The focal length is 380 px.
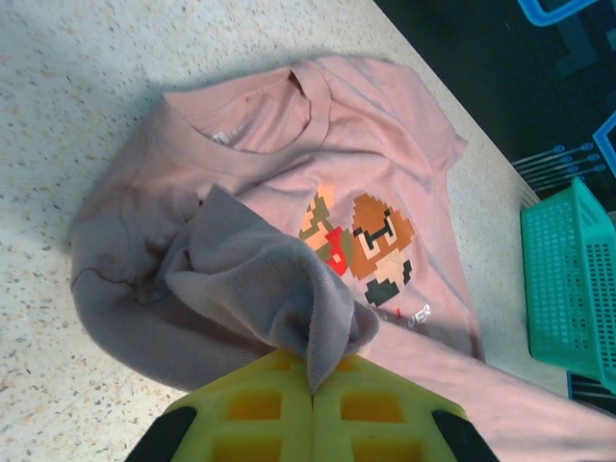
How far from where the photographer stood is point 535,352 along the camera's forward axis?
0.62 metres

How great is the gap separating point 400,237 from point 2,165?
355 mm

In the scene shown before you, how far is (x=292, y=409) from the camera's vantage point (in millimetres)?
64

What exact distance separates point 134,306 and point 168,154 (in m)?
0.11

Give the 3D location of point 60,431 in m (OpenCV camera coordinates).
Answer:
(-0.137, 0.111, 0.204)

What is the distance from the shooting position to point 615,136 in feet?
2.10

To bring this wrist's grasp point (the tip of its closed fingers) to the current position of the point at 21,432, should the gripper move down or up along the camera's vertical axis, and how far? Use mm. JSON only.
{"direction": "down", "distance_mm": 72}

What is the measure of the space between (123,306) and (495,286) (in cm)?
55.9

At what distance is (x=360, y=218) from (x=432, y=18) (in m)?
0.34

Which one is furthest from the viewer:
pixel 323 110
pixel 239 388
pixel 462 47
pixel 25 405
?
pixel 462 47

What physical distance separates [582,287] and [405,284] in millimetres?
368

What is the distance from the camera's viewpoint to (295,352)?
0.274ft

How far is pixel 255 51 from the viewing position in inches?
13.90

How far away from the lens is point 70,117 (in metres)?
0.24

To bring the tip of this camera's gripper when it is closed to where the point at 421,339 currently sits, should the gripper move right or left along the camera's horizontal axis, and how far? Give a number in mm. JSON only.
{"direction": "right", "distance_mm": 115}

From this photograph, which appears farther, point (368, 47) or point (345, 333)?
point (368, 47)

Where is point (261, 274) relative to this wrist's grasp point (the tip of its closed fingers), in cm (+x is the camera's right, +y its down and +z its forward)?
(-1.3, -2.3, 0.5)

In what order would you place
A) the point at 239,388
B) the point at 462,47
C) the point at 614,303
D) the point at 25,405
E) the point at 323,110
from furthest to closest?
1. the point at 614,303
2. the point at 462,47
3. the point at 323,110
4. the point at 25,405
5. the point at 239,388

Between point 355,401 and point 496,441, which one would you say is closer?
point 355,401

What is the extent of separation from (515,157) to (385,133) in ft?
1.44

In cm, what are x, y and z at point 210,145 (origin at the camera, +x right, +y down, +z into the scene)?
(-7.4, -6.4, 28.2)

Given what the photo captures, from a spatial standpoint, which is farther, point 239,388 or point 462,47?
point 462,47

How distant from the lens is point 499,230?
646 millimetres

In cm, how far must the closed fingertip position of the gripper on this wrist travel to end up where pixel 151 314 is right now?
15.1

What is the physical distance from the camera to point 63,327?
215mm

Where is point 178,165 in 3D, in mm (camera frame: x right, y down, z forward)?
(-93, -47, 269)

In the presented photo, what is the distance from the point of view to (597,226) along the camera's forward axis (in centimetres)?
78.0
